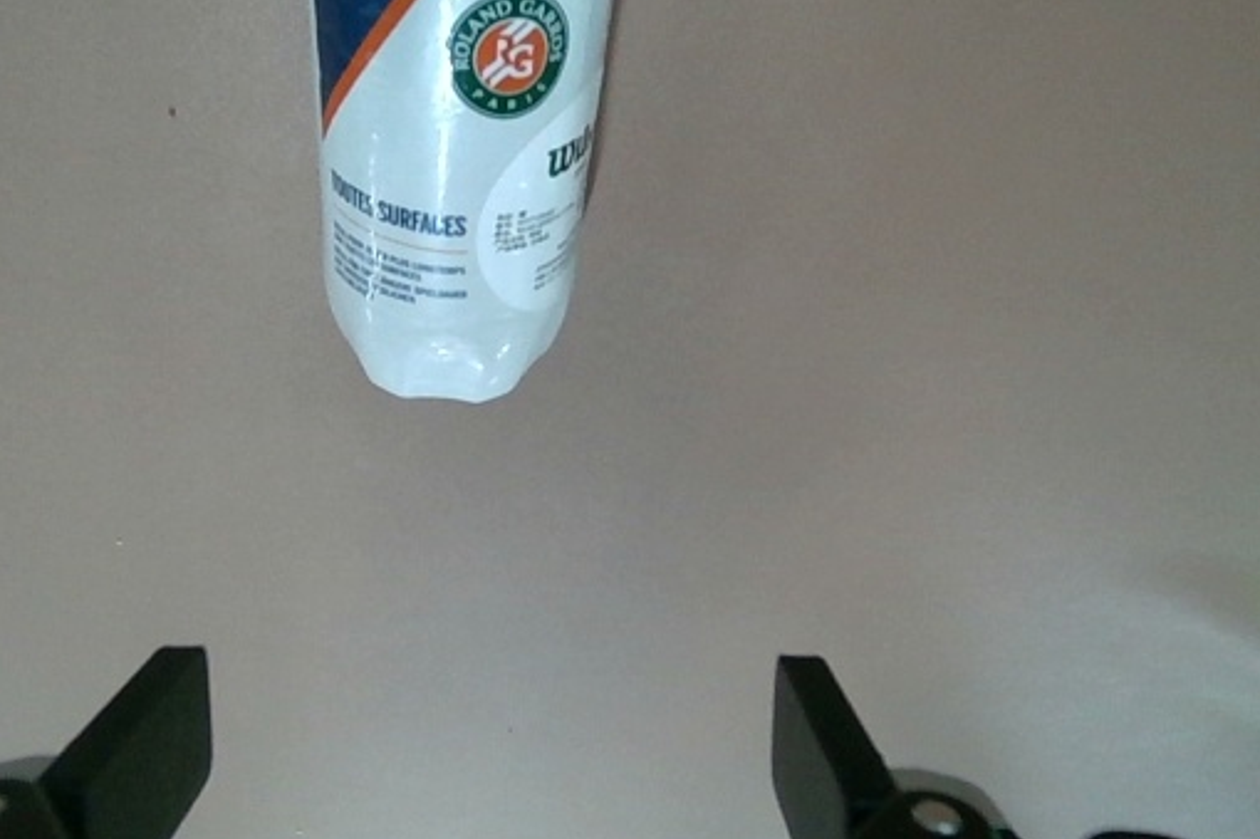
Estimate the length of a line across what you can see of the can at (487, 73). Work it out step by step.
True span ≈ 6.7 cm
Edge pixels: (320, 73), (602, 73)
Span in pixels = 602 − 320 = 282 px
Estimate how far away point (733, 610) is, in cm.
50.3
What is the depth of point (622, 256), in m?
0.34
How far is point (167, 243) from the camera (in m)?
0.33
